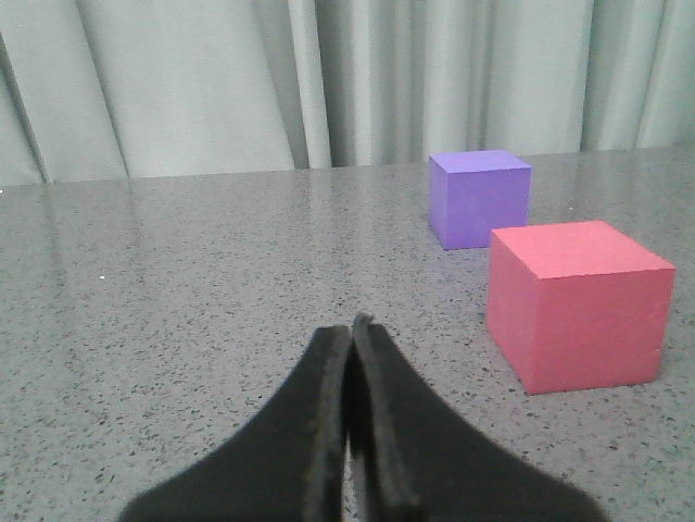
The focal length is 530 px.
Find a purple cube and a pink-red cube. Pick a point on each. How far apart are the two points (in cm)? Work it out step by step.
Purple cube: pixel (479, 189), depth ≈ 38.1 cm
Pink-red cube: pixel (580, 294), depth ≈ 22.4 cm
Difference across the image ≈ 5.8 cm
Depth difference = 38.1 - 22.4 = 15.7 cm
Straight-line distance = √(difference across the image² + depth difference²) = √(5.8² + 15.7²) = 16.7 cm
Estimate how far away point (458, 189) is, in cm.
38.0
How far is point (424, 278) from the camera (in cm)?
35.4
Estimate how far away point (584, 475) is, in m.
0.198
